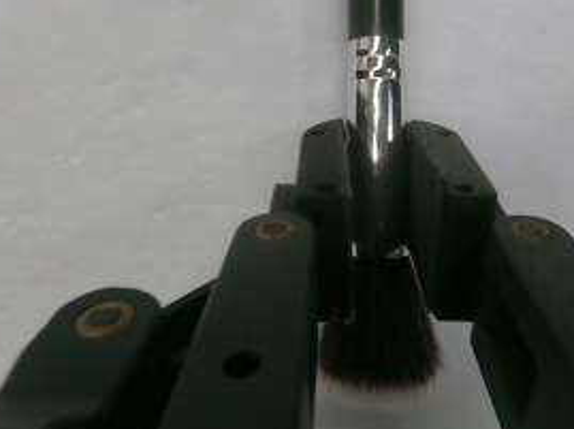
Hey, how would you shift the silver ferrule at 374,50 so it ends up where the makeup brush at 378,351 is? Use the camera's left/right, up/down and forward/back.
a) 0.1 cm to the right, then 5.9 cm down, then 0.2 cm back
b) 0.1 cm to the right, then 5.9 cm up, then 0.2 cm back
a
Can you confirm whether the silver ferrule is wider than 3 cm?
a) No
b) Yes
a
